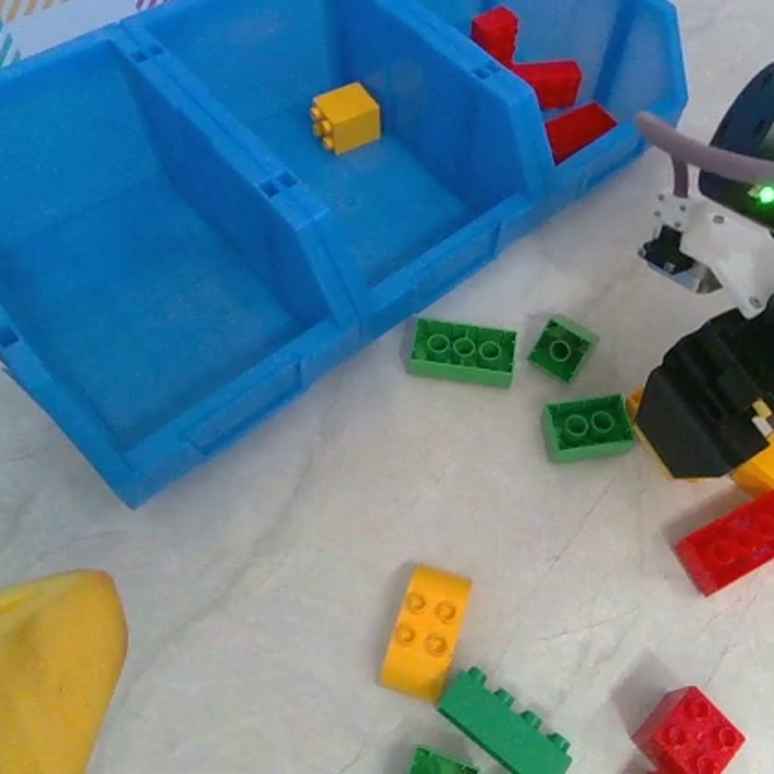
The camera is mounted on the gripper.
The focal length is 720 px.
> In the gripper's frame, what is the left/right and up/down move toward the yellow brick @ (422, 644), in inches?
1.1 inches to the left and 8.7 inches down
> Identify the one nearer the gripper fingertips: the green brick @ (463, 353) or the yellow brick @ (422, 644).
the yellow brick
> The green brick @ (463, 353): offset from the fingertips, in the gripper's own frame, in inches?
0.3 inches to the left, 5.3 inches down and 13.1 inches forward
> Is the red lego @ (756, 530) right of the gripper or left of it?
right
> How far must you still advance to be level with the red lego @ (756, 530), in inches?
~9.4 inches
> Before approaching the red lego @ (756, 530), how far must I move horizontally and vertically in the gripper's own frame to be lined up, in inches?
6.1 inches to the right and 7.8 inches down
